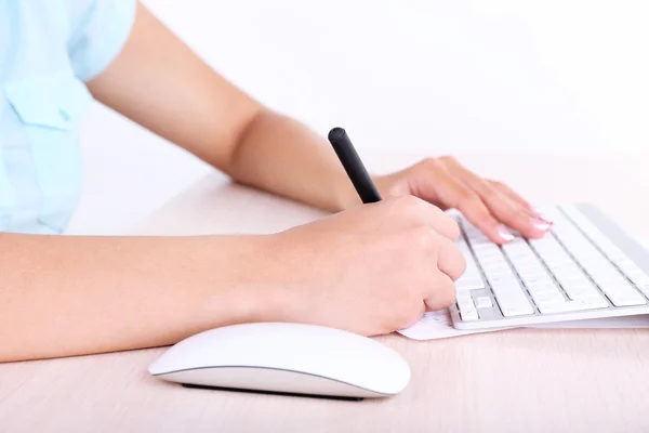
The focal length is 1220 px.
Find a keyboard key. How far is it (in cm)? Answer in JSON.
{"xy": [573, 306], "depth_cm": 56.2}
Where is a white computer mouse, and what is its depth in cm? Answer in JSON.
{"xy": [286, 362], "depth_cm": 49.9}
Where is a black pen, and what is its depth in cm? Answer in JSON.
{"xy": [354, 166], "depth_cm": 63.0}
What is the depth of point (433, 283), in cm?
57.5
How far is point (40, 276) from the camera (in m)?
0.553
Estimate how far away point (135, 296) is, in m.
0.555
